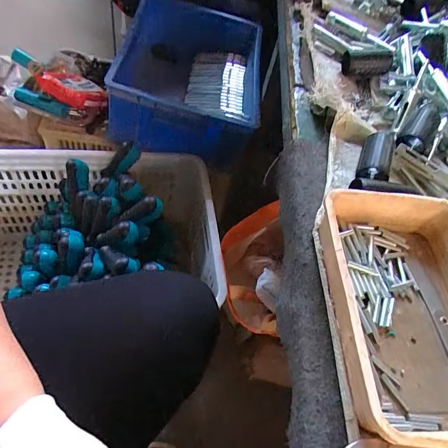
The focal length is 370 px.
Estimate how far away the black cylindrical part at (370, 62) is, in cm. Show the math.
Edge pixels: (340, 64), (393, 63)
Actual size ~ 7.3 cm
Size in the image = sqrt((393 - 340)**2 + (64 - 63)**2) = 53 px
Depth = focal length * actual size / size in the image = 370 * 7.3 / 53 = 51.0 cm
